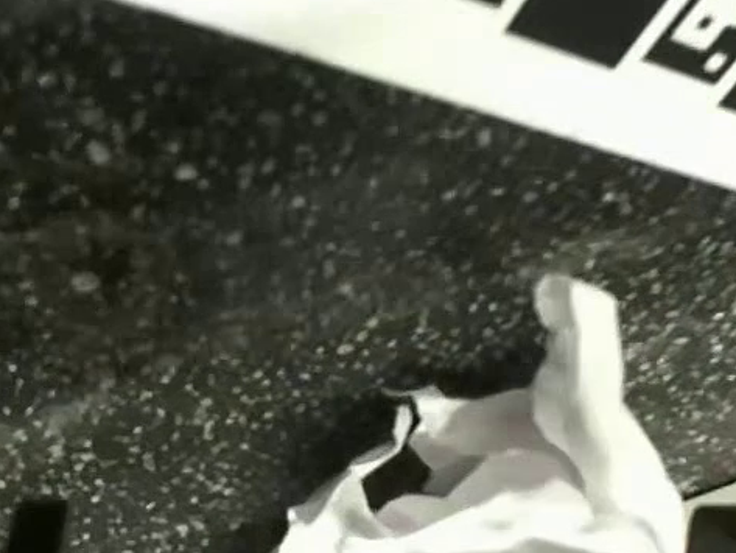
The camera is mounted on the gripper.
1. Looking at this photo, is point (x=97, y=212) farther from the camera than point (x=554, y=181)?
no
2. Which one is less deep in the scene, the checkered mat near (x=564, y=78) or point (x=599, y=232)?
the checkered mat near (x=564, y=78)
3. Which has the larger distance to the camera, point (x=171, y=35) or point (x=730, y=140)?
point (x=730, y=140)
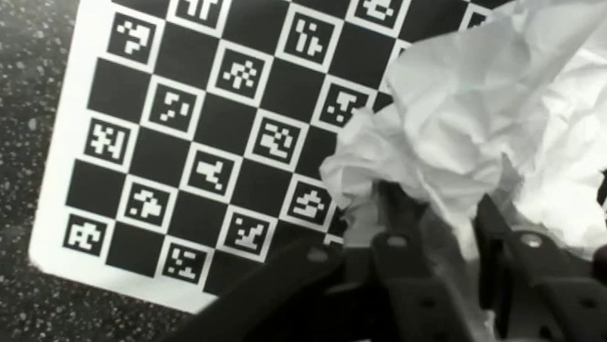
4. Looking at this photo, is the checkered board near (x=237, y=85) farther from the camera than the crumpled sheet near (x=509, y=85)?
yes
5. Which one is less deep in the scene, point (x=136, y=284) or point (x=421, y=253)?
point (x=421, y=253)
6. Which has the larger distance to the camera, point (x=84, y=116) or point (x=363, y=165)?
point (x=84, y=116)
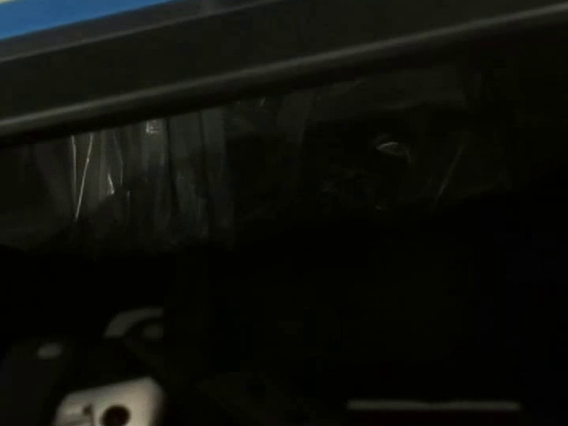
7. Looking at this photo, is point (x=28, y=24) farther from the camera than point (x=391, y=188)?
no
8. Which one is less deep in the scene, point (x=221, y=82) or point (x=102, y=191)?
point (x=221, y=82)
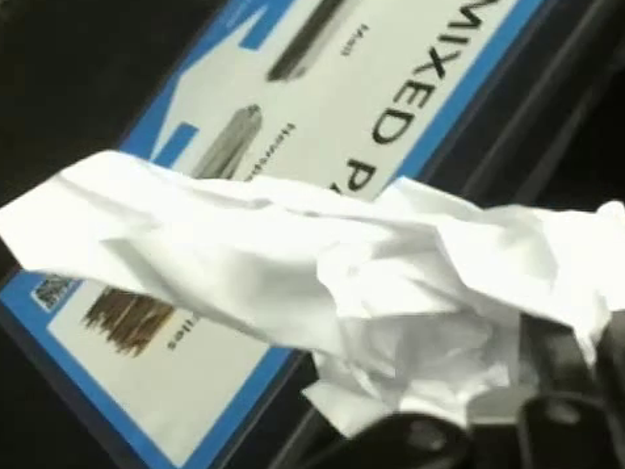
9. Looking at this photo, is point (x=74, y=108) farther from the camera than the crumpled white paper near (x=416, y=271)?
yes
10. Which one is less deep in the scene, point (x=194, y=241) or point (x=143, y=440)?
point (x=194, y=241)
